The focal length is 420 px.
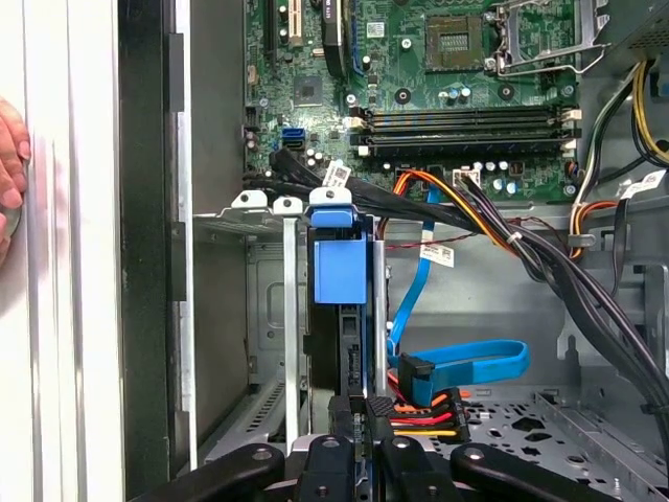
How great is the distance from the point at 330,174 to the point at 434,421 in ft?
0.469

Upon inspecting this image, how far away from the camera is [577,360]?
0.855 feet

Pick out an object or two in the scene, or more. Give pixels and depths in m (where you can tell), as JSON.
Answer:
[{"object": "flat blue cable", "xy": [465, 361]}, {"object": "disk", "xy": [341, 273], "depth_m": 0.172}, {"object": "green motherboard", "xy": [419, 62], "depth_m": 0.309}, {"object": "metal drive cage", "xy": [267, 313], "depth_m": 0.334}]

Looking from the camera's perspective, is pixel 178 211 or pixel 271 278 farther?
pixel 271 278

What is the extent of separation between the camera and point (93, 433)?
1.146 feet

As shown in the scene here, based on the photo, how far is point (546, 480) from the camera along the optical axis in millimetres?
92

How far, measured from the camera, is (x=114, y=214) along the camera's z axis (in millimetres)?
348

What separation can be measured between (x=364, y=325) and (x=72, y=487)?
1.103ft

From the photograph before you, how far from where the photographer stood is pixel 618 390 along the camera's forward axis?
26.5 centimetres

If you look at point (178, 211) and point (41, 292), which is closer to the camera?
point (178, 211)

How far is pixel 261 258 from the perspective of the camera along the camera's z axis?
334mm

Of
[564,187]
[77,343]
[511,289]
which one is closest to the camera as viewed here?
[564,187]

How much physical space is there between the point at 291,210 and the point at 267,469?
102mm

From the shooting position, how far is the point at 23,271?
0.354 meters

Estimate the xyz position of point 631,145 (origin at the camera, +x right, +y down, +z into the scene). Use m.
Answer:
(0.222, -0.083, 0.304)

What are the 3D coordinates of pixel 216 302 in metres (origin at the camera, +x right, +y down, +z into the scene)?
(-0.072, 0.028, 0.258)

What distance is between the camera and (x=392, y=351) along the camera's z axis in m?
0.238
